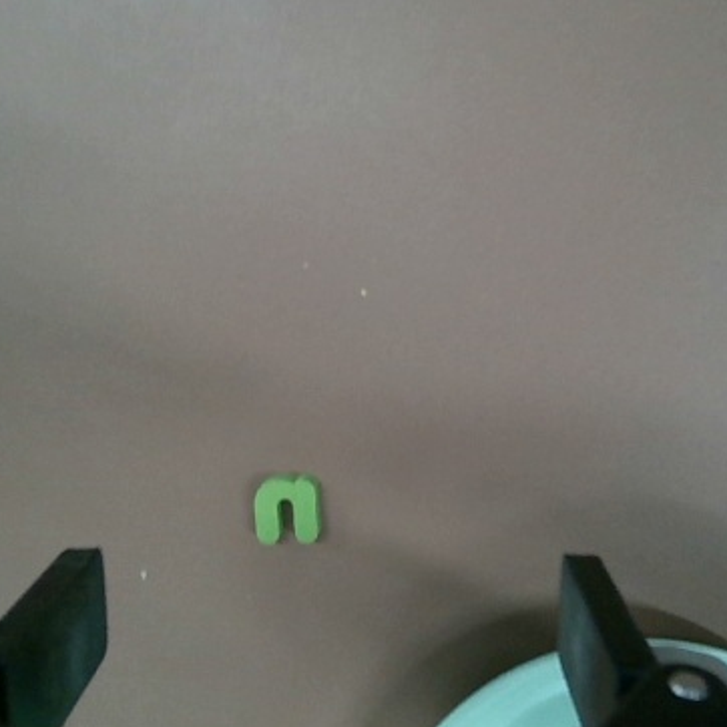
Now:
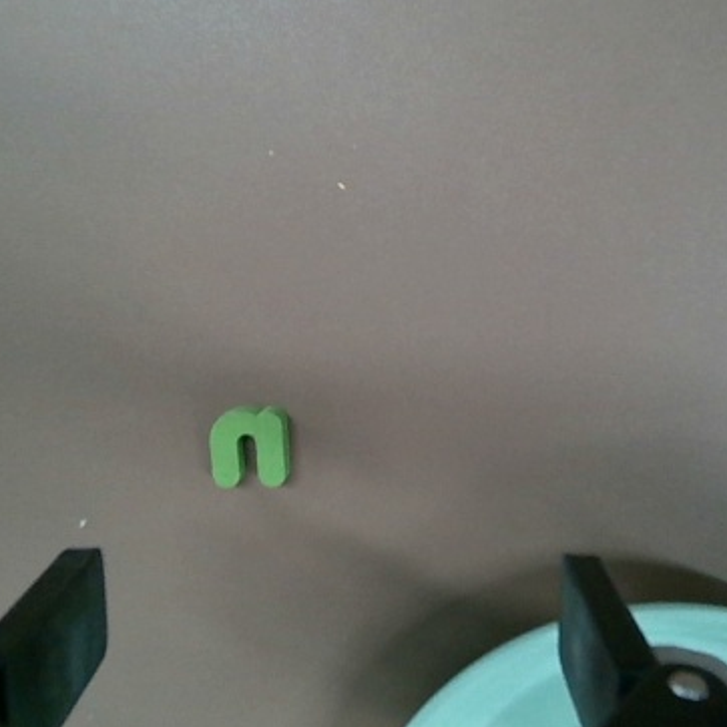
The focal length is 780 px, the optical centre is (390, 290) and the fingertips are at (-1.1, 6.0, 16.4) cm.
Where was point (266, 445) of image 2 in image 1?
[301, 507]
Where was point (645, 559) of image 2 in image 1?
[636, 601]
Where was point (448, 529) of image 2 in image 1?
[459, 574]
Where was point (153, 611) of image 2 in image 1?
[204, 651]
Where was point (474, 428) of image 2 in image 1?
[480, 487]
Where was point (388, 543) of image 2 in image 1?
[406, 588]
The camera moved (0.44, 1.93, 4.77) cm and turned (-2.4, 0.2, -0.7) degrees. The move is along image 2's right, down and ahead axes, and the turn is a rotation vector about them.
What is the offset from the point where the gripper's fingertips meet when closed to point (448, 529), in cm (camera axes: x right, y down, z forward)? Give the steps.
In image 1: (459, 574)
Lens distortion: small, but the parallax is too slight for a reliable depth
Depth ≈ 24.8 cm
Right of the camera = (x − centre x) × depth / focal length = (448 − 390) × 24.8 / 780 = 1.8 cm
Down from the camera = (y − centre y) × depth / focal length = (529 − 290) × 24.8 / 780 = 7.6 cm
Offset = (right, down, depth) − fingertips = (1.8, 7.6, 24.8) − (-1.1, 6.0, 16.4) = (2.9, 1.6, 8.4) cm
Between the fingers? no
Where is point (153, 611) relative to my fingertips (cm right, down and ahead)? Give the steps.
In image 1: (204, 651)
Lens distortion: small
Corrected for the turn = (204, 651) rotated by (2.4, -0.2, 0.7) degrees = (200, 610)
Shift in x = 200 − 153 = 47 px
Pixels from centre = 200 − 390 = -190 px
Depth = (focal length × move right − pixels from centre × move ahead) / shift = (780 × 0.44 − (-190) × 4.77) / 47 = (343.2 − (-906.3)) / 47 = 1249.5 / 47 = 26.6 cm
Right of the camera ≈ -8.2 cm
Down from the camera ≈ 11.1 cm
Offset = (right, down, depth) − fingertips = (-8.2, 11.1, 26.6) − (-1.1, 6.0, 16.4) = (-7.1, 5.1, 10.2) cm
Between the fingers? no
